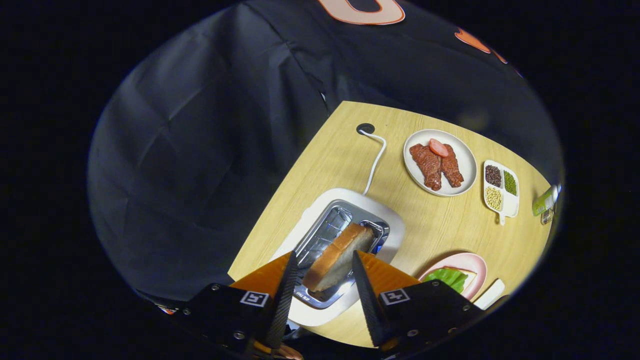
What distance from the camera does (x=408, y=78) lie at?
41.2cm

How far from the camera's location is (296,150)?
91.0cm

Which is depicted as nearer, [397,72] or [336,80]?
[397,72]

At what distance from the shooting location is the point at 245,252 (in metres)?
0.404

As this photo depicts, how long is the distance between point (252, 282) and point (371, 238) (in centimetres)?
12.4

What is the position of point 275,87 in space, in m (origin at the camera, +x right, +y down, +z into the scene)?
(-0.227, -0.524, 0.599)

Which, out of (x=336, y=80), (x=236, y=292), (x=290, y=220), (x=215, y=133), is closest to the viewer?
(x=236, y=292)

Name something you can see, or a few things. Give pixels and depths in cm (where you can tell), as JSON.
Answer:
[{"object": "pink round plate", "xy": [472, 262]}, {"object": "white round plate", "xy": [465, 160]}, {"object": "light wooden tabletop", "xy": [440, 225], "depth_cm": 28.0}, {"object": "bright leafy greens", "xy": [447, 277]}, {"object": "white power cord", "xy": [376, 160]}, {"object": "white two-slot toaster", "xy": [345, 220], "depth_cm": 19.3}]

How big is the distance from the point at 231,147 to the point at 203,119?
0.206 m

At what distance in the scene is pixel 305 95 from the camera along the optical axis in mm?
712

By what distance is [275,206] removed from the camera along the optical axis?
44.5 cm

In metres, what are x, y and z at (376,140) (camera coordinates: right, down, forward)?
(0.149, -0.153, 0.437)

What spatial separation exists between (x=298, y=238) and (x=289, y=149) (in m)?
0.757

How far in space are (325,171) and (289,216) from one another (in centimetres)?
16.7

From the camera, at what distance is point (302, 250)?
0.193 m

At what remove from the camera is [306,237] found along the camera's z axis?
201mm

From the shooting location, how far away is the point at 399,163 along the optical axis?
0.380m

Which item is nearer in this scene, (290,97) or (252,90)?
(252,90)
